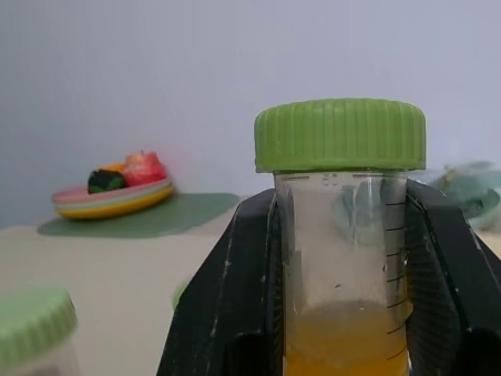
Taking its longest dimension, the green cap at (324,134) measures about 3 cm.
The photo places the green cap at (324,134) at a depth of 8 cm.
